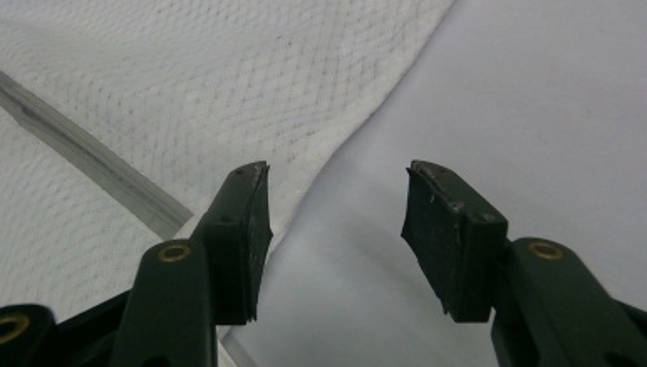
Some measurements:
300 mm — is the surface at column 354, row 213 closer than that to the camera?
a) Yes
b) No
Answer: a
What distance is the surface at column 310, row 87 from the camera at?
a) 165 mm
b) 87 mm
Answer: a
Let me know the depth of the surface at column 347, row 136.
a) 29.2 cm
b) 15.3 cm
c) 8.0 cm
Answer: b
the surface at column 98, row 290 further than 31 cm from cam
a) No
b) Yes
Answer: a
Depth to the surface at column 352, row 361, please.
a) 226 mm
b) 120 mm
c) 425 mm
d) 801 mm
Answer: b
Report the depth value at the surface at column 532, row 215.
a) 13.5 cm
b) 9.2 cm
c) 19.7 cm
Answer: a
